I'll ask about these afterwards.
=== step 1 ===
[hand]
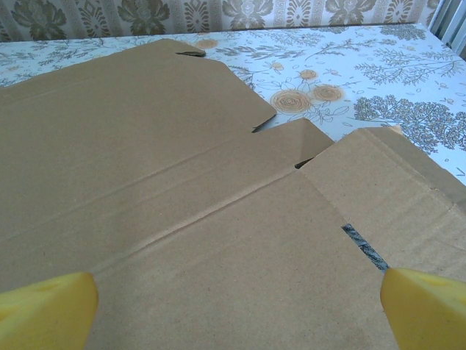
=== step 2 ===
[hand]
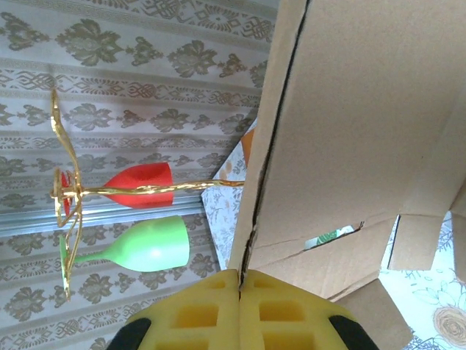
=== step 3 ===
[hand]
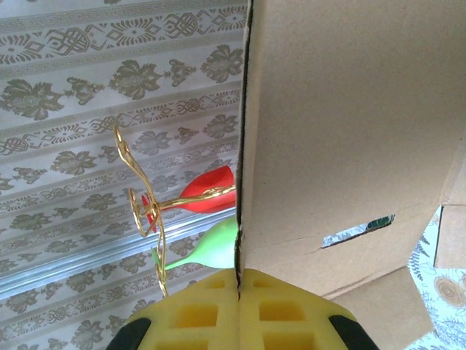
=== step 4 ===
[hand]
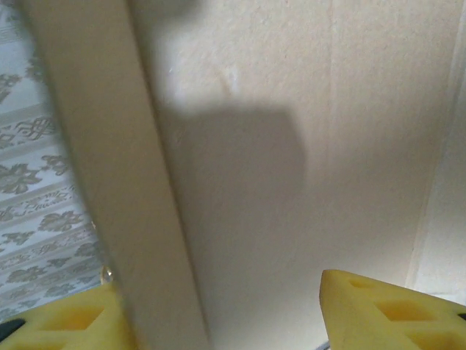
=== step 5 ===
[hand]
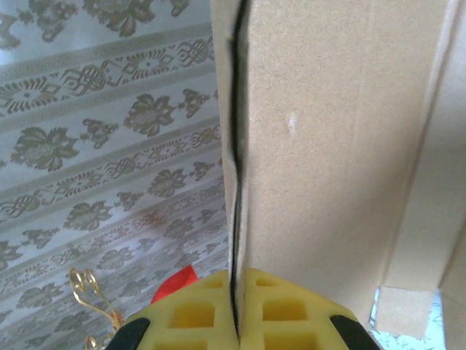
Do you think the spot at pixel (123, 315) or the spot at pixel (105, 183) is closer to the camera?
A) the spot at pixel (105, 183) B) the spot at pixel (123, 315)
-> A) the spot at pixel (105, 183)
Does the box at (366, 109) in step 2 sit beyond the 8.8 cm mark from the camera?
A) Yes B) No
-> A) Yes
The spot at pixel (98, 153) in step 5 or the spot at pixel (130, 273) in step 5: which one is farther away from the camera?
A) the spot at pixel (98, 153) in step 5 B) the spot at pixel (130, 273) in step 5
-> B) the spot at pixel (130, 273) in step 5
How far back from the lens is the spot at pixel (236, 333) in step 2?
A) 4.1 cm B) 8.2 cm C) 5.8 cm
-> C) 5.8 cm
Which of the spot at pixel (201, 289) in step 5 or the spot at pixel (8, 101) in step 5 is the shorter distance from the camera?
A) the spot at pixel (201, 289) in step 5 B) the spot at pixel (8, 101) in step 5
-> A) the spot at pixel (201, 289) in step 5
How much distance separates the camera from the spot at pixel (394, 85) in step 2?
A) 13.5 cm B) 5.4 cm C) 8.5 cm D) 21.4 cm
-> A) 13.5 cm
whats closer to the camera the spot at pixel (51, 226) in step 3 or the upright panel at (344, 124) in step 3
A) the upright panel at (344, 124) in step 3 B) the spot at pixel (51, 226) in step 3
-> A) the upright panel at (344, 124) in step 3
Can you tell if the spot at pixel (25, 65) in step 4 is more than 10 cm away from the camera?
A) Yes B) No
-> A) Yes
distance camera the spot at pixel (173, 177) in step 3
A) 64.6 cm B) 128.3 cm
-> A) 64.6 cm
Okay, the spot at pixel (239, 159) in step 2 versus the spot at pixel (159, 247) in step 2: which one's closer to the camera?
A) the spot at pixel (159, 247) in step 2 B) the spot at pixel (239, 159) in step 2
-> A) the spot at pixel (159, 247) in step 2
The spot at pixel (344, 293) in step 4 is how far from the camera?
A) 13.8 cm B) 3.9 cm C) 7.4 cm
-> C) 7.4 cm
